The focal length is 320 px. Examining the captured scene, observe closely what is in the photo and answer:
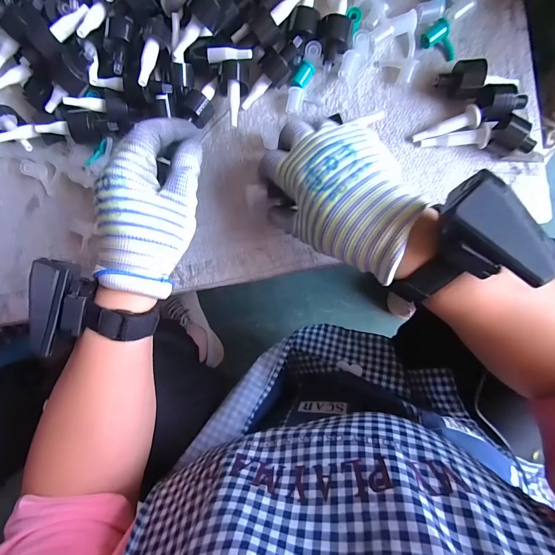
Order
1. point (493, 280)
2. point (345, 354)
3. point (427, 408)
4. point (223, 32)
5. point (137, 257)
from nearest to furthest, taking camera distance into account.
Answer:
point (493, 280) < point (137, 257) < point (223, 32) < point (427, 408) < point (345, 354)

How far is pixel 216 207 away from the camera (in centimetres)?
33.5

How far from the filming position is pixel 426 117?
1.053 ft

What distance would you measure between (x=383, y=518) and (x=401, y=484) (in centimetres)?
2.1

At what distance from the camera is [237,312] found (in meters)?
0.724

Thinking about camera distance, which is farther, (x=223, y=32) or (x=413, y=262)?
(x=223, y=32)

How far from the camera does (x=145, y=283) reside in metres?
0.248

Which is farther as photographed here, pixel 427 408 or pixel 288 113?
pixel 427 408

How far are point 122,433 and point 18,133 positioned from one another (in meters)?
0.309

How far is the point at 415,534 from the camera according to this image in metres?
0.161

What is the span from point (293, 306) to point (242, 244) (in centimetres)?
42.7

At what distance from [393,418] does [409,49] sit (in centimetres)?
33.7

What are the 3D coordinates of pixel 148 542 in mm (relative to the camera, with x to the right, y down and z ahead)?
(-87, 179, 208)

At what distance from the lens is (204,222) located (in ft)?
1.107

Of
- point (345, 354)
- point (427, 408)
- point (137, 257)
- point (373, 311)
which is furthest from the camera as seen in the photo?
point (373, 311)

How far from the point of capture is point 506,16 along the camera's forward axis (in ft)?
1.020

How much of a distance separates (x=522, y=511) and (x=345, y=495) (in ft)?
0.313

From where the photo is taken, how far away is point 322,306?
75.0 centimetres

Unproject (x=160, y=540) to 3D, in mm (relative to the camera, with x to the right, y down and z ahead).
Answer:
(-78, 175, 205)

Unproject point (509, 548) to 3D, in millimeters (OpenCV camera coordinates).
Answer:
(111, 131, 160)

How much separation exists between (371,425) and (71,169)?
37.7 cm

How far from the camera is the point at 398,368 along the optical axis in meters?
0.389

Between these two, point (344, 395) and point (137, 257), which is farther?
point (344, 395)
